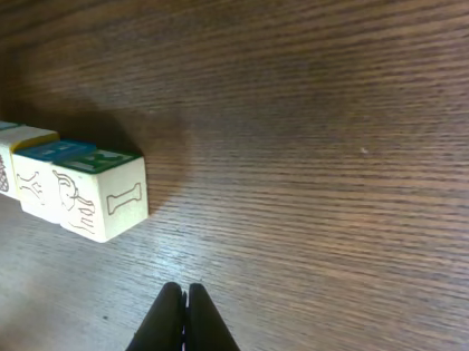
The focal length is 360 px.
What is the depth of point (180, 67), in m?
0.14
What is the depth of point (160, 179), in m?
0.16
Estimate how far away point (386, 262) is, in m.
0.11
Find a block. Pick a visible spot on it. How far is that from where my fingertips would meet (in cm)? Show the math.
Where the fingertips would meet: at (181, 300), depth ≈ 9.5 cm
Block: at (99, 178), depth ≈ 14.3 cm
Ahead = object depth - fingertip depth = 14.3 - 9.5 = 4.8 cm
Right of the fingertips ≈ -3.2 cm
Down from the fingertips ≈ -3.1 cm
Straight-line distance = √(ahead² + right² + down²) = √(4.8² + (-3.2)² + (-3.1)²) = 6.5 cm
